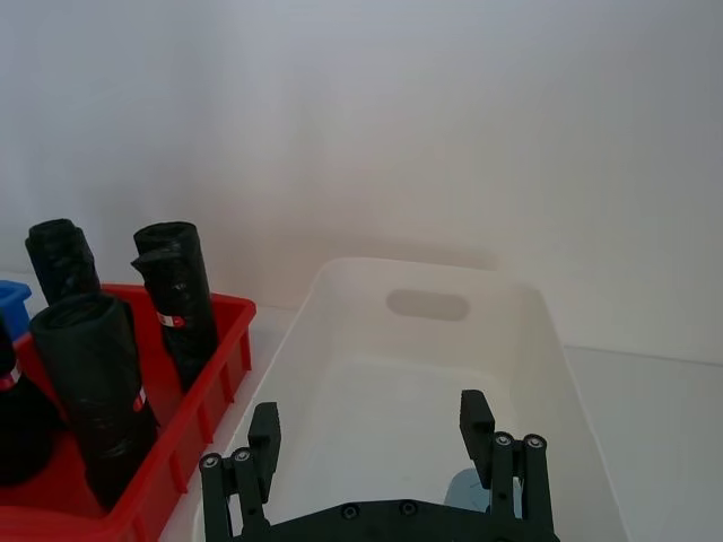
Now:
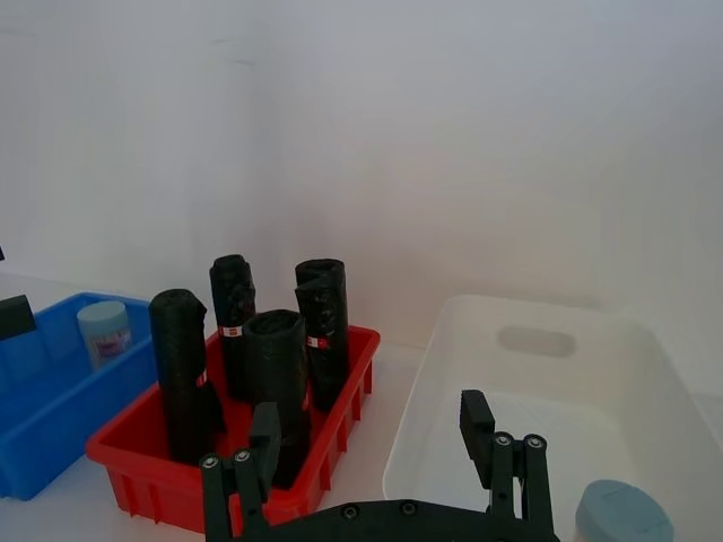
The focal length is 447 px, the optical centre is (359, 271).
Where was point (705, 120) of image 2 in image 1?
[599, 58]
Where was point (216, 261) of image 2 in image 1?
[32, 229]
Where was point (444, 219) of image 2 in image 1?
[328, 170]
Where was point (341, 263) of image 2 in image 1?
[193, 226]
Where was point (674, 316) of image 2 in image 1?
[566, 272]
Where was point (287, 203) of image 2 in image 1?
[147, 153]
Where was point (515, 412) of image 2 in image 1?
[405, 381]
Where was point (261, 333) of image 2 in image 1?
[58, 328]
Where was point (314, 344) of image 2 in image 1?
[169, 323]
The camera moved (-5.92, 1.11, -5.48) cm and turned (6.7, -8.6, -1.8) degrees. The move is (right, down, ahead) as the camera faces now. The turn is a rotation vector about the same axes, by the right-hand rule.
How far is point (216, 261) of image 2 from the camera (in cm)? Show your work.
Same point in image 1: (32, 229)
Lens distortion: small
Without the rotation = (32, 229) rotated by (-6.7, 8.6, 1.8) degrees = (127, 275)
Disparity in x = 127 − 216 = -89 px
Pixels from centre = 127 − 359 = -232 px
Depth = (focal length × move right − pixels from centre × move ahead) ÷ disparity = (447 × (-5.92) − (-232) × (-5.48)) ÷ (-89) = (-2646.24 − 1271.36) ÷ (-89) = -3917.6 ÷ (-89) = 44.0 cm
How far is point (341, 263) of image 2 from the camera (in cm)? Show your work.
Same point in image 1: (193, 226)
Lens distortion: small
Without the rotation = (193, 226) rotated by (-6.7, 8.6, 1.8) degrees = (267, 275)
Disparity in x = 267 − 341 = -74 px
Pixels from centre = 267 − 359 = -92 px
Depth = (focal length × move right − pixels from centre × move ahead) ÷ disparity = (447 × (-5.92) − (-92) × (-5.48)) ÷ (-74) = (-2646.24 − 504.16) ÷ (-74) = -3150.4 ÷ (-74) = 42.6 cm
